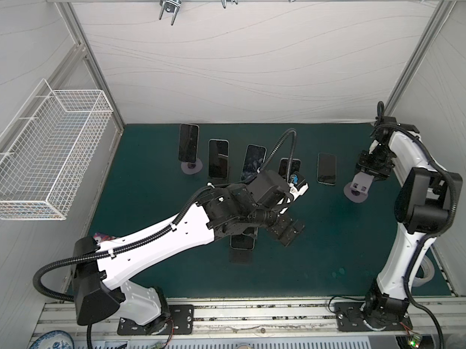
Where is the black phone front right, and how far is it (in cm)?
(327, 174), 106.5 cm
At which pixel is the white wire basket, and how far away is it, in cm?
(33, 173), 68.7 cm
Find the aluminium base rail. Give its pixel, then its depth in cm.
(431, 318), 71.5 cm
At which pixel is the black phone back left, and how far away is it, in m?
(187, 153), 1.023 m
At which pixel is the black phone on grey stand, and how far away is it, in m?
(256, 152), 0.974 m
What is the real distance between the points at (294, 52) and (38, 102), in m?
0.816
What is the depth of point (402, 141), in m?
0.681
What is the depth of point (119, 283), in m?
0.416
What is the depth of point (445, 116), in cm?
89.3
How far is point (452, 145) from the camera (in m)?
0.857
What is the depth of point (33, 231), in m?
0.736
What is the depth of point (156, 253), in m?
0.428
